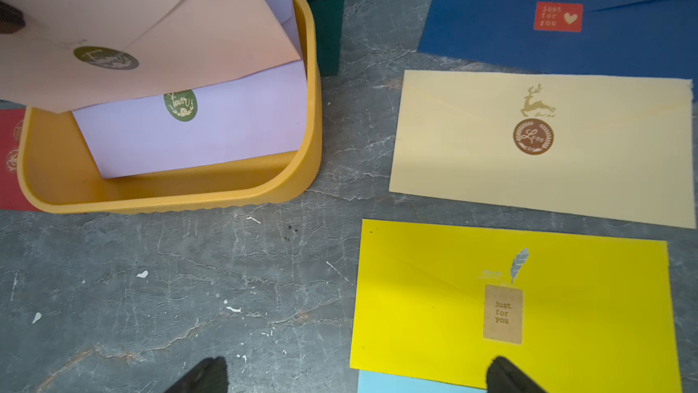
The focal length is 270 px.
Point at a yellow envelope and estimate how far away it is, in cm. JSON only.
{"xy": [580, 145], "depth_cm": 21.7}
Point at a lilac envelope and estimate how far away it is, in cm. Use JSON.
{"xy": [237, 119], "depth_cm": 23.9}
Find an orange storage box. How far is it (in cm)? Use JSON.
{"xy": [64, 185], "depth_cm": 23.6}
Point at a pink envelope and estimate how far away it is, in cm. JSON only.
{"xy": [121, 37], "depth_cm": 17.5}
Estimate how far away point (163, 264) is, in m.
0.254
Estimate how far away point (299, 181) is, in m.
0.211
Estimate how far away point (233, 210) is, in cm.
25.4
